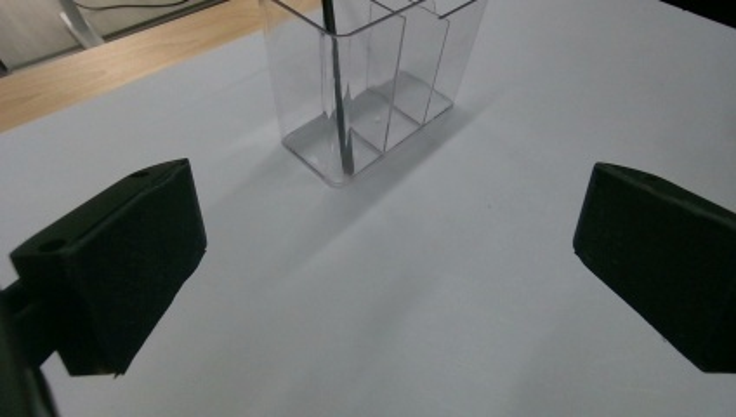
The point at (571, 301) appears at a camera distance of 8 inches.
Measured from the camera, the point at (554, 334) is 8 inches away.
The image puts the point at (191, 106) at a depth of 11 inches.
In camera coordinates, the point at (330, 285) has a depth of 8 inches.
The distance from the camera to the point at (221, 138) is 10 inches.
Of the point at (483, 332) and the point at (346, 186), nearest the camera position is the point at (483, 332).
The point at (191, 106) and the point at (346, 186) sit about 5 inches from each other.
